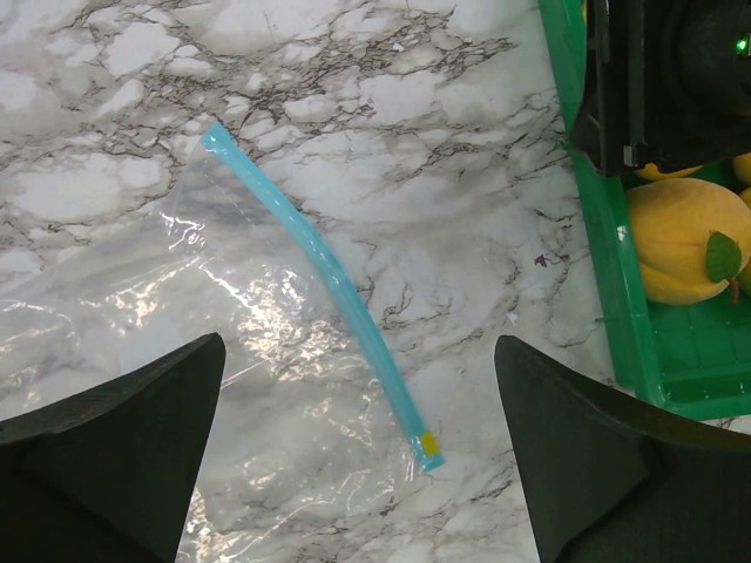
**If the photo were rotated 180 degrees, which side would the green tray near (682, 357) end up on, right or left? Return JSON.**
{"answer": "left"}

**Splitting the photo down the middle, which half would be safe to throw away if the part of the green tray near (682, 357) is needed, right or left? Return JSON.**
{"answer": "left"}

